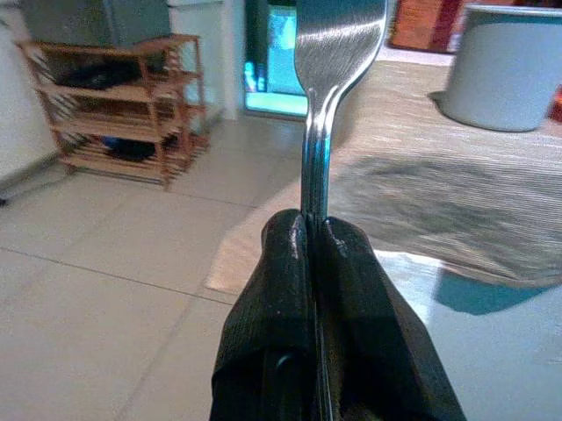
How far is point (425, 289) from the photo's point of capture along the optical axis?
297 mm

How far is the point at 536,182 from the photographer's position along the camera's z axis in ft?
0.787

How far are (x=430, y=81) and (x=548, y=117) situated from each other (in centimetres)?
13.6

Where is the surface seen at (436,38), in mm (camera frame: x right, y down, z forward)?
(254, -285, 587)

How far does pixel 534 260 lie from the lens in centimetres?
26.5

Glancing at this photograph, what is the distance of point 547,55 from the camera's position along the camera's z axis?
25.4 cm

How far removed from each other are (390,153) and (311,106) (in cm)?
16.3

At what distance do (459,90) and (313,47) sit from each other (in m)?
0.223

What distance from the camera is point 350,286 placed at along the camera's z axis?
6.8 cm

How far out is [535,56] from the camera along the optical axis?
9.97 inches

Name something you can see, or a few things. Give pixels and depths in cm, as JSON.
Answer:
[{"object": "fork", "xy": [327, 89], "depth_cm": 10.9}]

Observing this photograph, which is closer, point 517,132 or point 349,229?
point 349,229

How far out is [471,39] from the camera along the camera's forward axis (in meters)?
0.268

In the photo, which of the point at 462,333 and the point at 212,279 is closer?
the point at 212,279

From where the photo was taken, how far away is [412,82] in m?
0.406

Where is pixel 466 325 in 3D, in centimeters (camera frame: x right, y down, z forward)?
(18.4, 11.5, 35.6)

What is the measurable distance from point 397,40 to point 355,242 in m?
0.633

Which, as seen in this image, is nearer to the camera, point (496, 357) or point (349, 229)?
point (349, 229)
